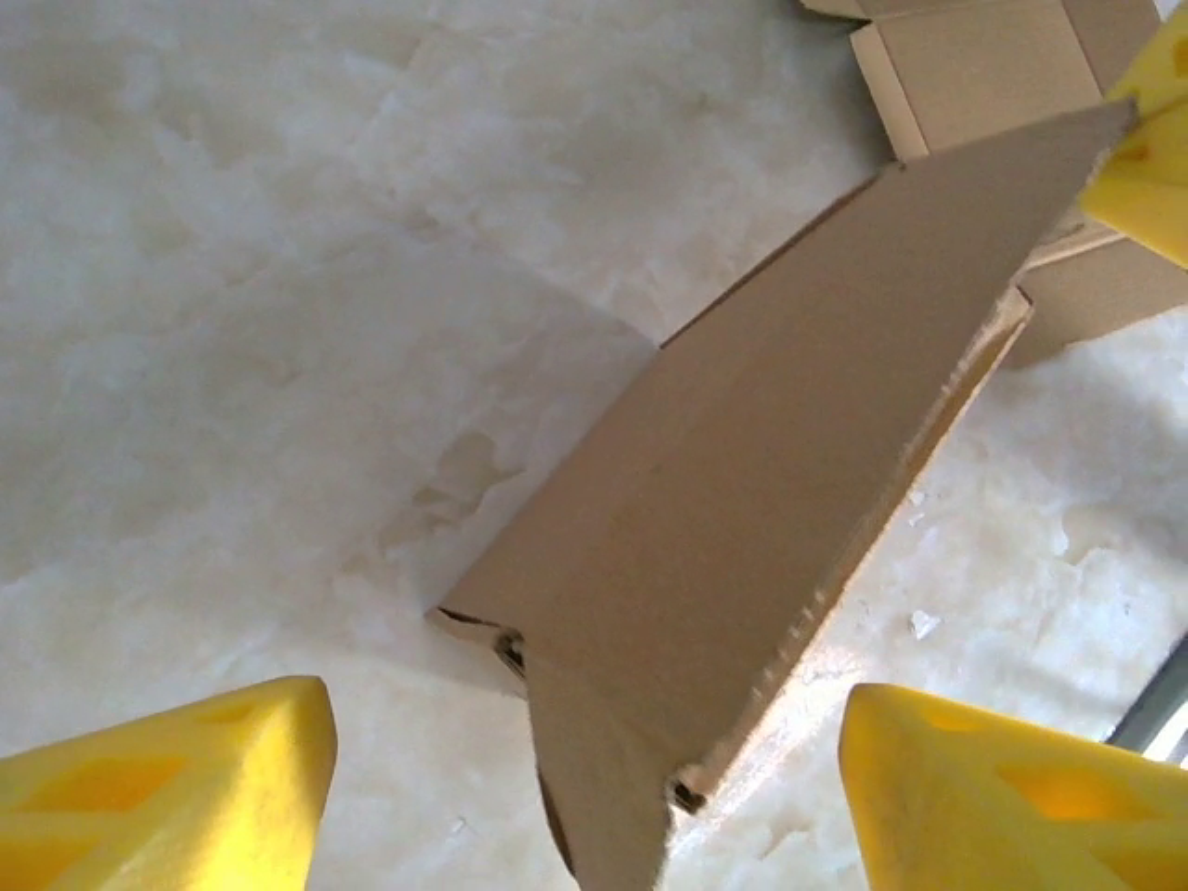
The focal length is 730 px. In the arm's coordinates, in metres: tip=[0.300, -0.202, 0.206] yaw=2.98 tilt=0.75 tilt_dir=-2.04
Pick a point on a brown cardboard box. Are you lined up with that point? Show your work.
Brown cardboard box: at (958, 73)
Spot straight below the gripper: (443, 666)
Error right in the picture ≈ 0.258 m
Error up in the picture ≈ 0.312 m
Picture right, in the arm's axes = (cos(yaw), sin(yaw)) = (cos(2.98), sin(2.98)) = (-0.987, 0.161)
Picture up, in the arm's axes = (-sin(yaw), cos(yaw)) = (-0.161, -0.987)
Move = error right × picture right + error up × picture up = 0.258 × (-0.987, 0.161) + 0.312 × (-0.161, -0.987) = (-0.305, -0.266) m
New position = tip + move = (0.300, -0.202) + (-0.305, -0.266) = (-0.005, -0.468) m
Distance to move = √((-0.305)² + (-0.266)²) = 0.405 m
Lined up (within 0.02 m)? 0.405 ≥ 0.02, so no
